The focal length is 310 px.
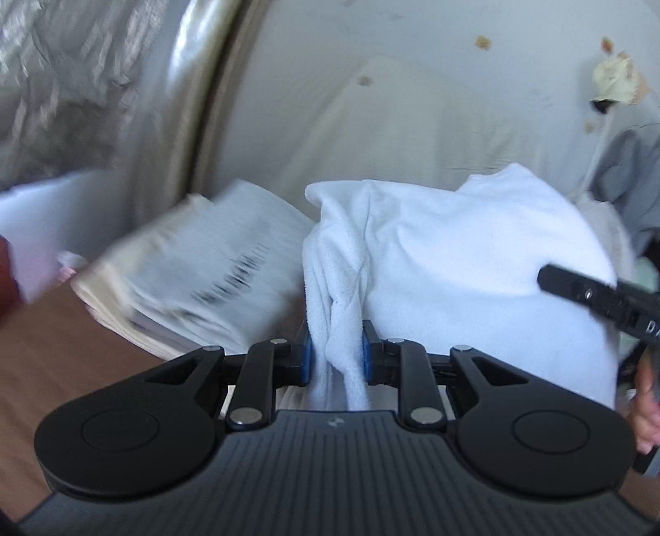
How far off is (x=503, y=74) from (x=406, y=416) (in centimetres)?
120.8

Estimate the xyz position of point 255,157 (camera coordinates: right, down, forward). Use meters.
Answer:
(-0.262, -0.386, 0.969)

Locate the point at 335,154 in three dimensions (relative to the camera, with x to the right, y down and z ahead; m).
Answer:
(0.006, -0.343, 0.854)

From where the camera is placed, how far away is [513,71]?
2.622ft

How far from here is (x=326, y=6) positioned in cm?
75.5

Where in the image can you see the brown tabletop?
(50, 350)

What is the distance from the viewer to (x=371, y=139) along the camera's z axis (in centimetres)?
81.8

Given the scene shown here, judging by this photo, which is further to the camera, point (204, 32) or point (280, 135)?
point (280, 135)

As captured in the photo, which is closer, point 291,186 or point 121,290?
point 121,290

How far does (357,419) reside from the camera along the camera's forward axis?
64 millimetres

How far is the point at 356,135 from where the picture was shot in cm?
82.7

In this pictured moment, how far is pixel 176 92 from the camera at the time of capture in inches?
29.02

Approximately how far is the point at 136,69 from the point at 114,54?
0.126m

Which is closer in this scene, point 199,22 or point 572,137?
point 199,22

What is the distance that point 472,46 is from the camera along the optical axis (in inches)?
30.43

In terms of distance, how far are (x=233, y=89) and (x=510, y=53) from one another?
987 millimetres

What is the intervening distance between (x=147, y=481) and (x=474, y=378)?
85 millimetres

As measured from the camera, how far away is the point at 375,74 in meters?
0.775

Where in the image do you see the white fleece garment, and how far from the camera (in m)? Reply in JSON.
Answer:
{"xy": [454, 264], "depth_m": 0.203}
